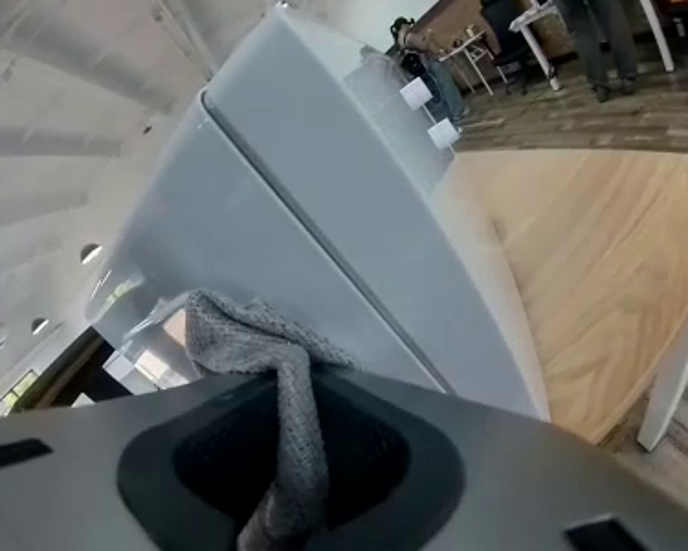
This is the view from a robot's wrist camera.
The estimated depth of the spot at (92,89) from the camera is 2291 millimetres.
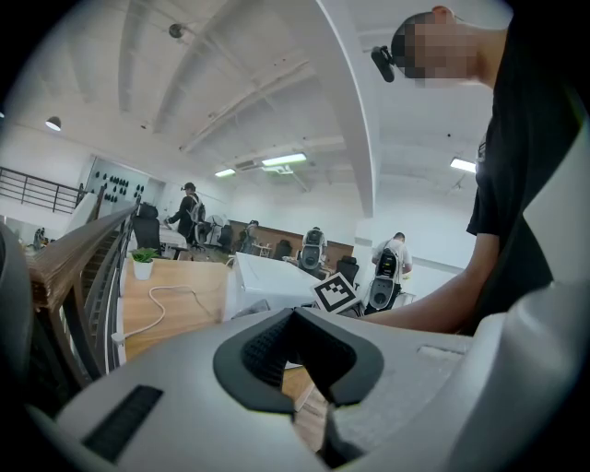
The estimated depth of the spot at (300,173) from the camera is 3930 millimetres.
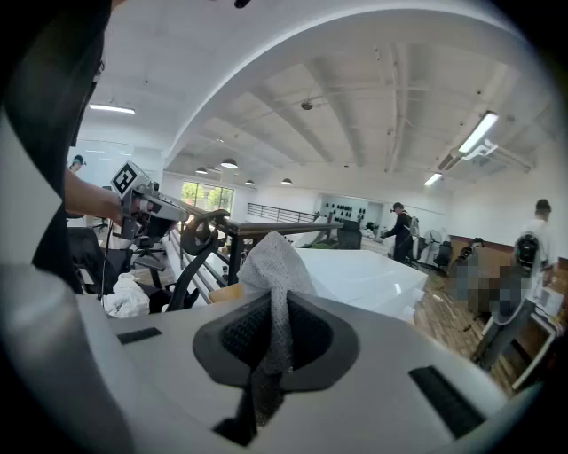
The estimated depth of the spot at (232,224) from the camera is 648 millimetres.
